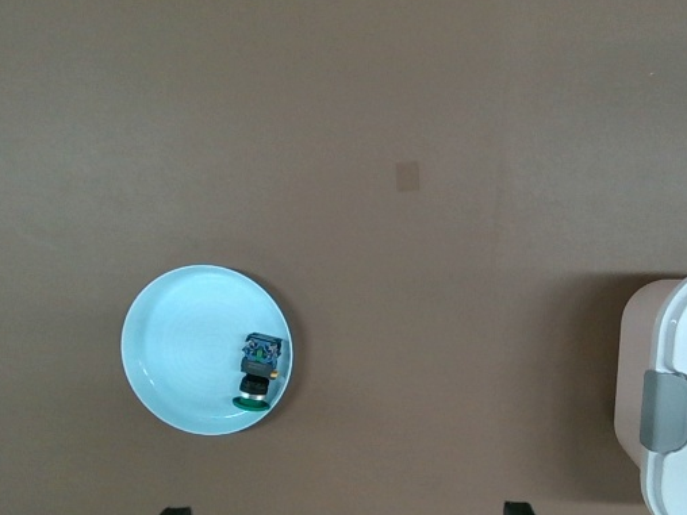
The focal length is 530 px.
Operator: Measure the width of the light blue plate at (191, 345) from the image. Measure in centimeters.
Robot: Around 18.6 cm.
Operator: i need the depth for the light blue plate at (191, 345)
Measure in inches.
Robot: Around 22.5 in.
